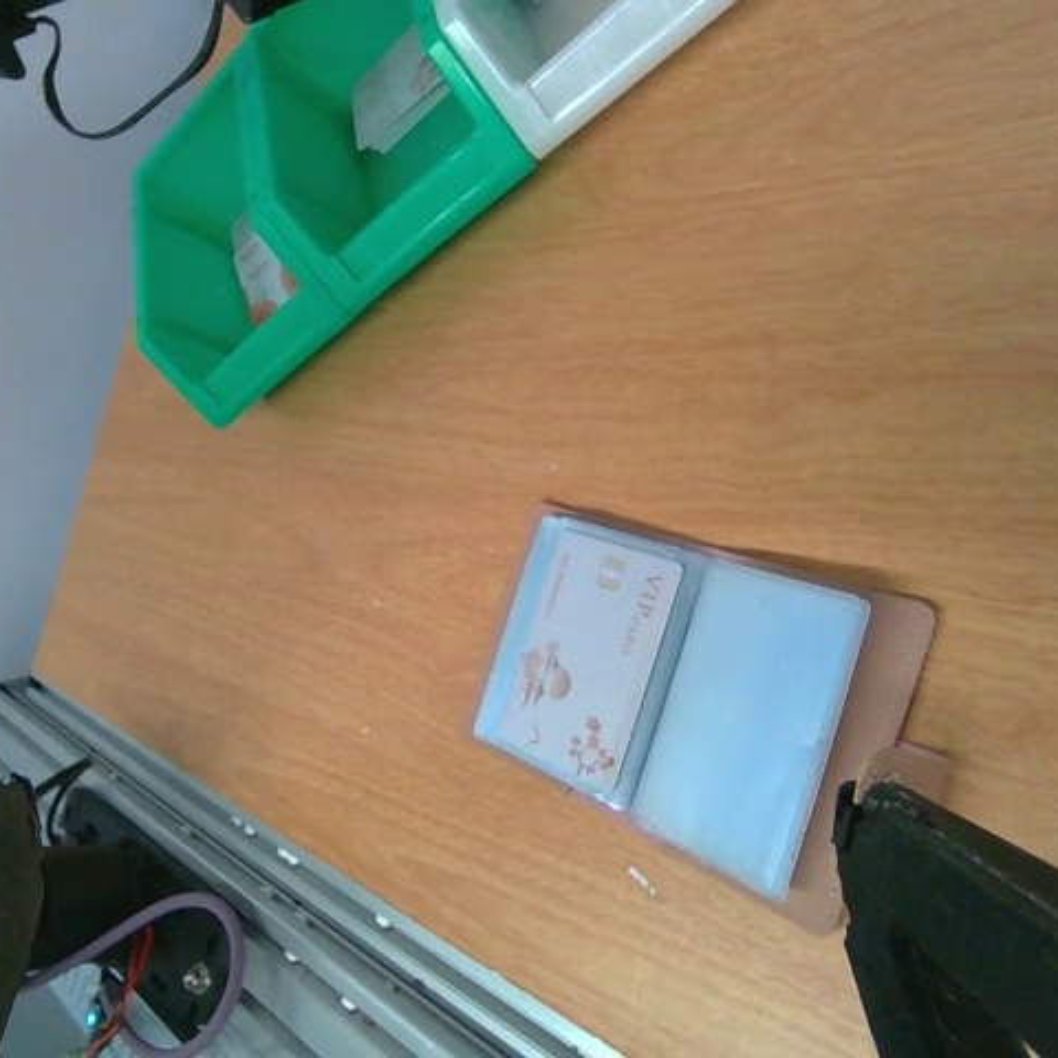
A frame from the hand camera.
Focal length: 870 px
> how long is the thing, the pale credit card
No need to be exact.
roughly 88 millimetres
> So how far away from us is the pale credit card in this picture? No need to be exact.
roughly 323 millimetres
